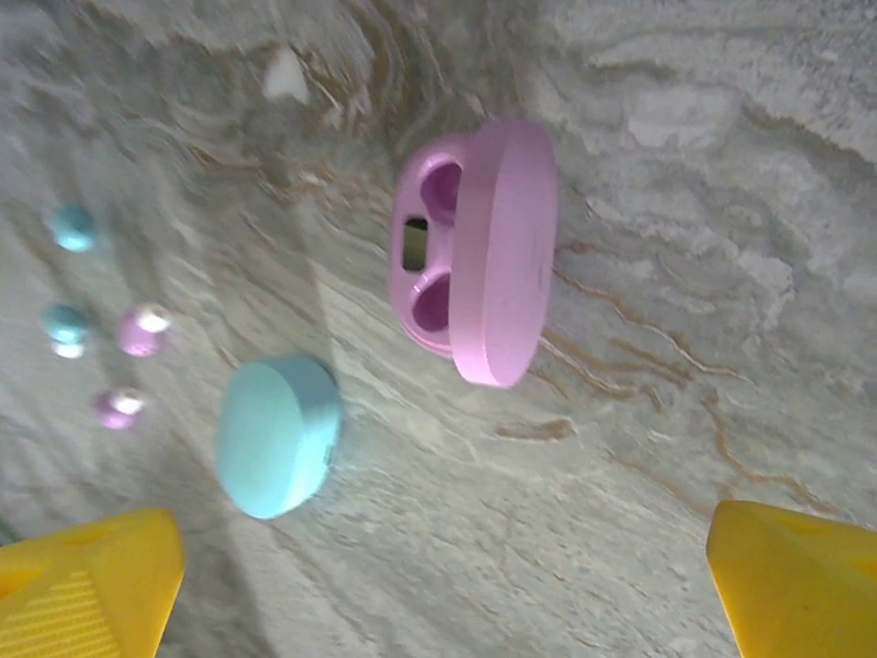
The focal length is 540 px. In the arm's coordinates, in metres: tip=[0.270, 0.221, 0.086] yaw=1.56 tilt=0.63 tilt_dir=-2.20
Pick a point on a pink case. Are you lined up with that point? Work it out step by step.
Pink case: at (483, 188)
Going straight down, the gripper lands at: (570, 431)
Gap right in the picture ≈ -0.001 m
Gap up in the picture ≈ 0.061 m
Picture right, in the arm's axes = (cos(yaw), sin(yaw)) = (cos(1.56), sin(1.56)) = (0.011, 1.000)
Picture up, in the arm's axes = (-sin(yaw), cos(yaw)) = (-1.000, 0.011)
Move = gap right × picture right + gap up × picture up = -0.001 × (0.011, 1.000) + 0.061 × (-1.000, 0.011) = (-0.061, 0.000) m
Target = tip + move = (0.270, 0.221) + (-0.061, 0.000) = (0.209, 0.221) m
Length of the move = √((-0.061)² + 0.000²) = 0.061 m
Lined up (within 0.02 m)? 0.061 ≥ 0.02, so no
